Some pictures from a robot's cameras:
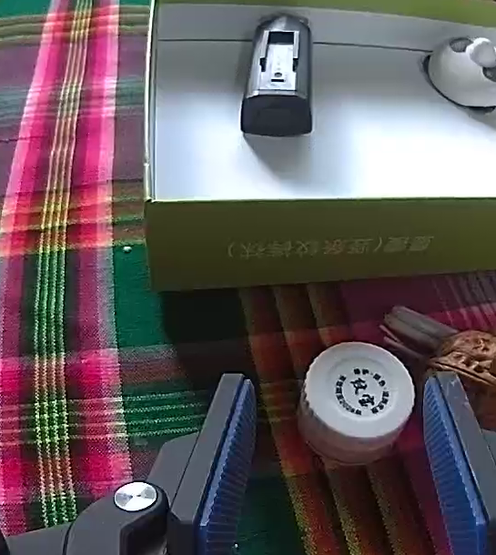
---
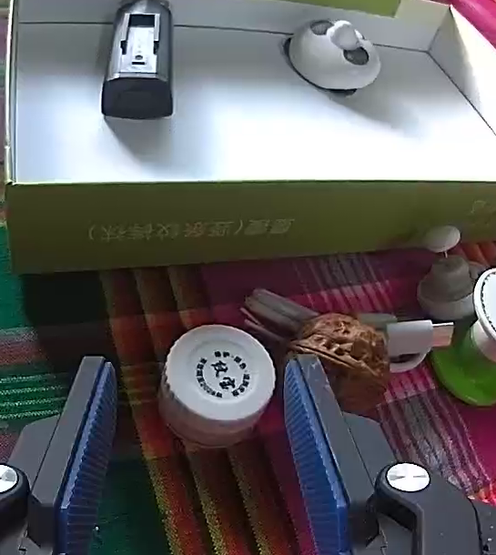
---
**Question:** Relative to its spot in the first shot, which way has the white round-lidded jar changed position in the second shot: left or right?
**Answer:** left

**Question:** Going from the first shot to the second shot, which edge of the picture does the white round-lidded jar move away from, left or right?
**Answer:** right

